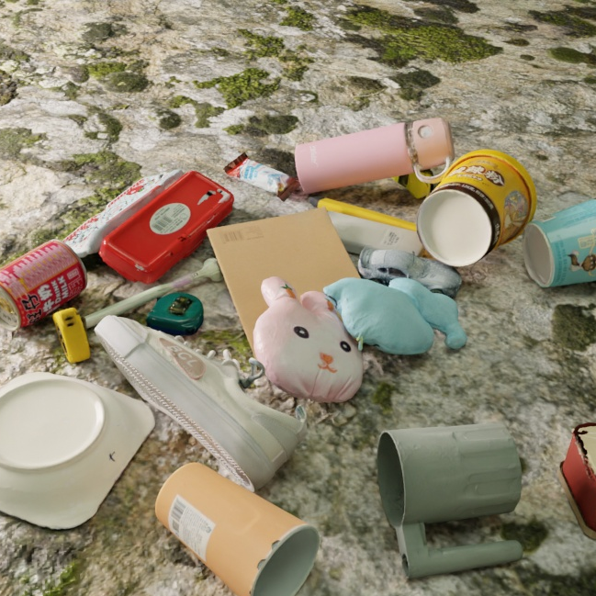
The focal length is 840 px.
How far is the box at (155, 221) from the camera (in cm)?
101.4
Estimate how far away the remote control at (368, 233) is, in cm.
103.1
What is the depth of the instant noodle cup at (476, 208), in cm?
98.3
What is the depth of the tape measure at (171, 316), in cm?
90.7
